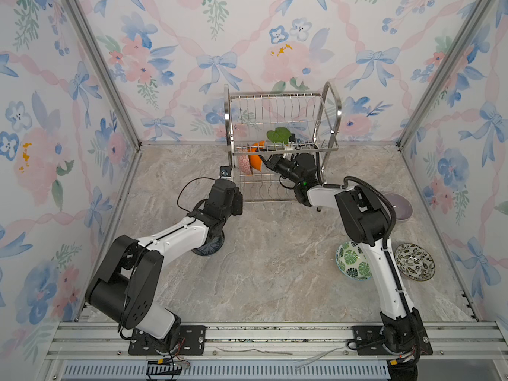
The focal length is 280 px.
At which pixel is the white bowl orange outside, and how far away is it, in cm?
(255, 161), 99.6 cm
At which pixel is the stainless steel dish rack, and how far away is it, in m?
(258, 127), 1.208 m
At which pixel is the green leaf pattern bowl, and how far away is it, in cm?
(350, 258), 89.6 cm
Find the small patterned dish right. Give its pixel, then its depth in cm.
(414, 262), 88.4 cm
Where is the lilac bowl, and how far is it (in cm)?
(403, 210), 96.9 cm
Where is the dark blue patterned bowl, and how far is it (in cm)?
(213, 244), 91.1 cm
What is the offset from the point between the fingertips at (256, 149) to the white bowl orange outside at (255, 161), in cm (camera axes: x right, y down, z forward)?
-0.3, 4.1, -0.1
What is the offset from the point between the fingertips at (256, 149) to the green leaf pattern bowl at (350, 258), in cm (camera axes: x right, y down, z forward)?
30.1, 36.0, -10.0
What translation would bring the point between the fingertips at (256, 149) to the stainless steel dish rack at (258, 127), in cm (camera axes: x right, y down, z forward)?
1.0, -11.2, 21.1
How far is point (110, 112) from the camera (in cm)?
107.4
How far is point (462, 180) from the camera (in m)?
0.913
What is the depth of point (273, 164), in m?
0.922
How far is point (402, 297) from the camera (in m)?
0.658
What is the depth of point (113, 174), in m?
1.092
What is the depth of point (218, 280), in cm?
85.9
